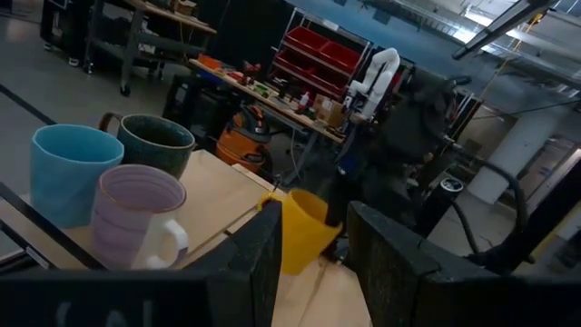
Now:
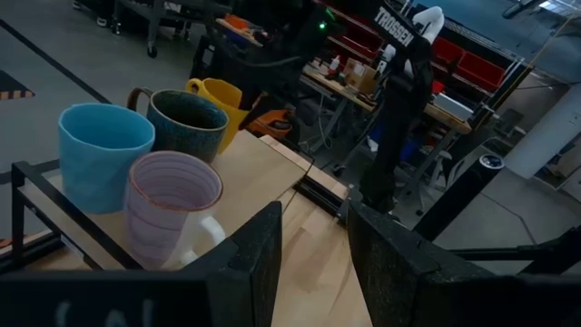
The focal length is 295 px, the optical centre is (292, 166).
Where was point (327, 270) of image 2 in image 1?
[295, 287]
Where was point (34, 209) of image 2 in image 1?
[1, 224]
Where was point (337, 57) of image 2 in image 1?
[306, 94]
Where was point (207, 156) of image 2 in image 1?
[173, 172]
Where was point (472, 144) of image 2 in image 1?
[435, 171]
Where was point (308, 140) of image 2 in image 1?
[281, 173]
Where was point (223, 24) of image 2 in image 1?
[197, 65]
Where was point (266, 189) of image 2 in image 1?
[230, 208]
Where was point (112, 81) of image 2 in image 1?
[81, 118]
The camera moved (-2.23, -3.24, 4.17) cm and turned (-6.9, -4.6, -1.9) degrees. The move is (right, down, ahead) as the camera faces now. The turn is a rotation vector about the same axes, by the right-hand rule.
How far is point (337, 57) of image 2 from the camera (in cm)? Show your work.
Match in image 1: (306, 94)
Lens distortion: small
With the camera's turn undone = (306, 94) rotated by (6.9, 4.6, 1.9) degrees = (334, 55)
Parallax in x = 334 - 337 = -3 px, too small to triangulate
Estimated depth: about 316.9 cm
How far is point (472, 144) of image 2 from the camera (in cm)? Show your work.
Match in image 1: (435, 171)
Lens distortion: small
With the camera's turn undone = (435, 171) rotated by (6.9, 4.6, 1.9) degrees = (467, 140)
Parallax in x = 467 - 472 = -5 px, too small to triangulate
Estimated depth: about 270.4 cm
